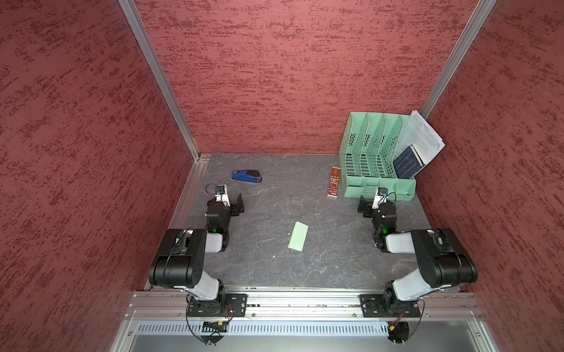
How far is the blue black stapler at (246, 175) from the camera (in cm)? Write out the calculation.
Edge pixels: (232, 173), (261, 177)
True span ≈ 15.5 cm
Span in the image = sqrt((261 - 232)^2 + (177 - 173)^2) = 29 px
Focal length ≈ 210 px
Distance from the camera = focal length * true span / span in the image = 210 * 15.5 / 29 = 112.2 cm
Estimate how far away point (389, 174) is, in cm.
109.7
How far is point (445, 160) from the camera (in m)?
0.918
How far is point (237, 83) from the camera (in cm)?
93.6
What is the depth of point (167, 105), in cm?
97.8
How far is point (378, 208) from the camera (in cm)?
75.3
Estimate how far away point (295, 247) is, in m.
0.893
